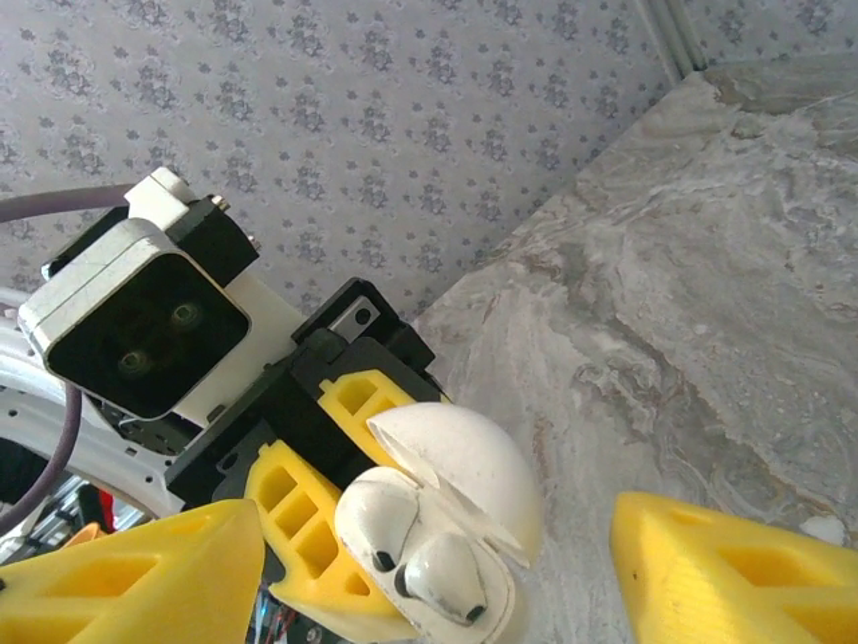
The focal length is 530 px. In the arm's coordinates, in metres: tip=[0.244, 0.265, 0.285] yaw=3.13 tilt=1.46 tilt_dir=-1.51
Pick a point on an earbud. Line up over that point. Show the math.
Earbud: pixel (443, 573)
Spot straight below the gripper: (479, 558)
Gap right in the image ≈ -0.007 m
Gap up in the image ≈ -0.002 m
Image right, in the arm's axes = (cos(yaw), sin(yaw)) = (cos(3.13), sin(3.13)) = (-1.000, 0.012)
Image up, in the arm's axes = (-sin(yaw), cos(yaw)) = (-0.012, -1.000)
Move = gap right · image right + gap up · image up = -0.007 · (-1.000, 0.012) + (-0.002) · (-0.012, -1.000) = (0.007, 0.002) m
Target = tip + move = (0.244, 0.265) + (0.007, 0.002) = (0.251, 0.267) m
Length of the move = √(0.007² + 0.002²) = 0.007 m
Lined up already (within 0.02 m)? 0.007 < 0.02, so yes
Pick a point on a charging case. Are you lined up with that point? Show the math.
Charging case: pixel (463, 482)
Spot straight below the gripper: (479, 558)
Gap right in the image ≈ 0.006 m (measured parallel to the ground, though from here the point appears left of the landing spot)
Gap up in the image ≈ 0.005 m
Image right, in the arm's axes = (cos(yaw), sin(yaw)) = (cos(3.13), sin(3.13)) = (-1.000, 0.012)
Image up, in the arm's axes = (-sin(yaw), cos(yaw)) = (-0.012, -1.000)
Move = gap right · image right + gap up · image up = 0.006 · (-1.000, 0.012) + 0.005 · (-0.012, -1.000) = (-0.006, -0.005) m
Target = tip + move = (0.244, 0.265) + (-0.006, -0.005) = (0.238, 0.260) m
Length of the move = √((-0.006)² + (-0.005)²) = 0.008 m
Lined up (within 0.02 m)? 0.008 < 0.02, so yes
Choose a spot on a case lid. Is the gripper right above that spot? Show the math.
Case lid: pixel (451, 448)
Spot straight below the gripper: (479, 558)
Gap right in the image ≈ 0.005 m (measured parallel to the ground, though from here the point appears left of the landing spot)
Gap up in the image ≈ 0.012 m
Image right, in the arm's axes = (cos(yaw), sin(yaw)) = (cos(3.13), sin(3.13)) = (-1.000, 0.012)
Image up, in the arm's axes = (-sin(yaw), cos(yaw)) = (-0.012, -1.000)
Move = gap right · image right + gap up · image up = 0.005 · (-1.000, 0.012) + 0.012 · (-0.012, -1.000) = (-0.005, -0.012) m
Target = tip + move = (0.244, 0.265) + (-0.005, -0.012) = (0.239, 0.253) m
Length of the move = √((-0.005)² + (-0.012)²) = 0.013 m
Lined up (within 0.02 m)? 0.013 < 0.02, so yes
